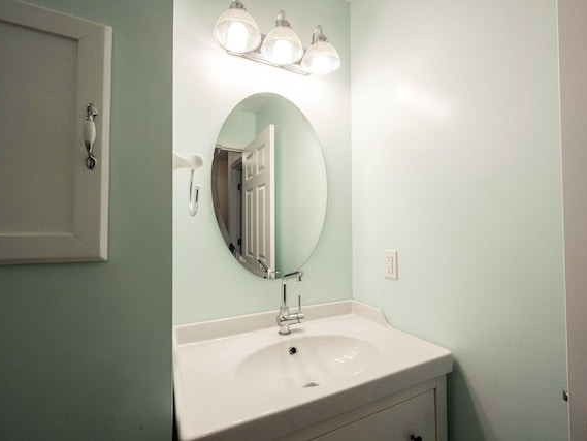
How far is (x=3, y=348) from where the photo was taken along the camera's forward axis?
0.39m

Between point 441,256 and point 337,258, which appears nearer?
point 441,256

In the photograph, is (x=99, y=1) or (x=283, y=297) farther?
(x=283, y=297)

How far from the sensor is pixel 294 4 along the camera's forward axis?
1.19 meters

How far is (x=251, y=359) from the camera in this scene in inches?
35.0

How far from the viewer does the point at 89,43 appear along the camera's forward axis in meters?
0.44

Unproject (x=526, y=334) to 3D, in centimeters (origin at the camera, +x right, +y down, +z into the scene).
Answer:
(62, 31, 71)

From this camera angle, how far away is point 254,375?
2.88ft

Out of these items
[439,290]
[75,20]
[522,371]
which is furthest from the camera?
[439,290]

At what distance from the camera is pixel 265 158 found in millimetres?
1128

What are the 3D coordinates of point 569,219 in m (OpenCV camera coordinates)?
(0.48, 0.00, 0.46)

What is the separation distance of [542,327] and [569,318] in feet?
0.97

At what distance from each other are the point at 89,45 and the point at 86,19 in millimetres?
53

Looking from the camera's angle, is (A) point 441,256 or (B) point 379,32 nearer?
(A) point 441,256

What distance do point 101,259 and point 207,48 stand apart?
37.0 inches

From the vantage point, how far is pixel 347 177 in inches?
52.0

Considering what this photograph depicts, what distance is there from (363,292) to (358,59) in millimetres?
1141

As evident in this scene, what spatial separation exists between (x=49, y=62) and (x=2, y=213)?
0.26 meters

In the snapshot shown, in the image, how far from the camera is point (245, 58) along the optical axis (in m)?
1.08

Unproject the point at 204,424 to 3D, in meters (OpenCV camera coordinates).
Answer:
(-0.18, 0.42, 0.52)

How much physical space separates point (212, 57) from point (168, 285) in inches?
36.7

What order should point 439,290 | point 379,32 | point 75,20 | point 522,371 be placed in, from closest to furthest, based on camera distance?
point 75,20 < point 522,371 < point 439,290 < point 379,32

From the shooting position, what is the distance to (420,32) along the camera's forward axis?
0.98 m
